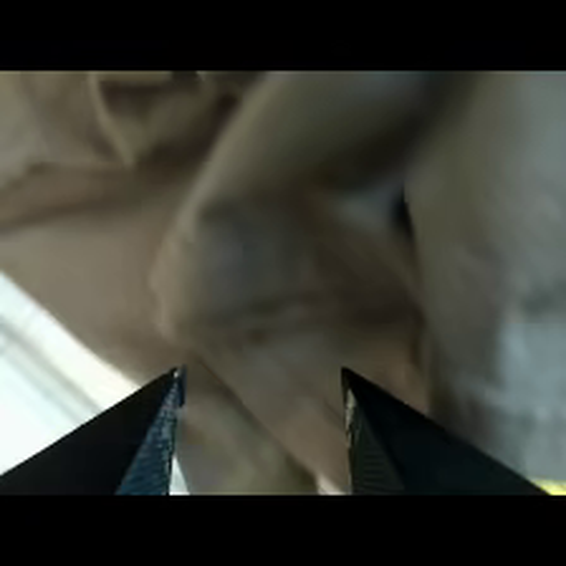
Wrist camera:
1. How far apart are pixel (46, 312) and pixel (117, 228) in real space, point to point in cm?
6.8 centimeters
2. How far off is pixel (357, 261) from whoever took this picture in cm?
19.6 centimeters
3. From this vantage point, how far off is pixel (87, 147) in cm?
22.7 centimeters
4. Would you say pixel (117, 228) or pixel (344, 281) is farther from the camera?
Pixel (117, 228)
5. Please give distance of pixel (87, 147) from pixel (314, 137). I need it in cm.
9.6 centimeters
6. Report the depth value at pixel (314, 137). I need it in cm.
18.0 centimeters
